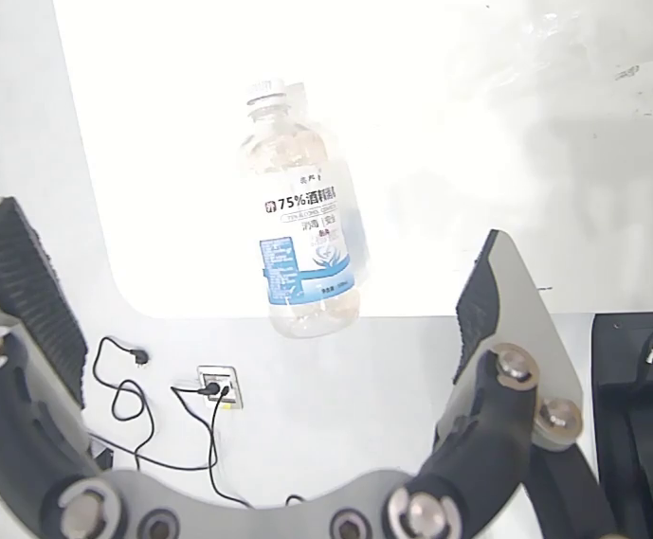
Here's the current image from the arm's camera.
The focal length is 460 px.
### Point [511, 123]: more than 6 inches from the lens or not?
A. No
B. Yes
B.

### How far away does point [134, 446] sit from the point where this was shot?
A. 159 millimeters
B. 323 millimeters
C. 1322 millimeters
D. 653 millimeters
C.

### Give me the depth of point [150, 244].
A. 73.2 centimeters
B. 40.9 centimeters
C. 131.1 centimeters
B.

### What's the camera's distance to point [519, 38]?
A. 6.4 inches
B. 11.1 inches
B.

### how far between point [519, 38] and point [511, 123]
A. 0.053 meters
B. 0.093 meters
A.

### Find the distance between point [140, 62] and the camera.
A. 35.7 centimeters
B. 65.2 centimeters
A.

